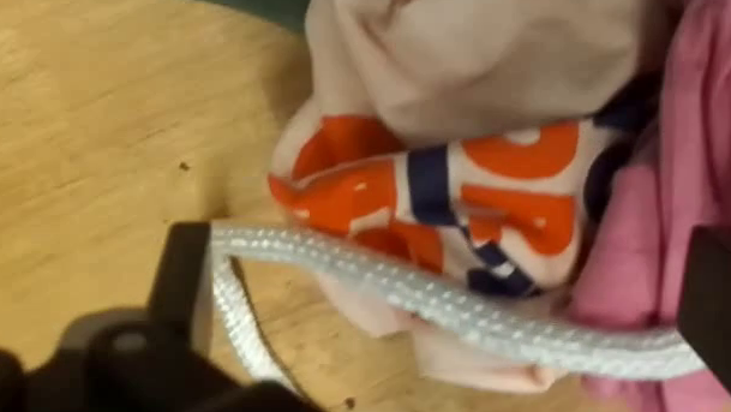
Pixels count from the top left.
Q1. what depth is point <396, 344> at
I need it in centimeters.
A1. Estimated at 42.5cm.

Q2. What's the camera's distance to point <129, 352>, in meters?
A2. I'd estimate 0.112m.

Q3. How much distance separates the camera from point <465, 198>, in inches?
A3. Somewhere near 11.1in.

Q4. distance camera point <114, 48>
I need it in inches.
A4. Roughly 13.9in.

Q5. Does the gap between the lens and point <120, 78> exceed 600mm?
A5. no

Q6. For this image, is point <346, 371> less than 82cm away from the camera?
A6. yes

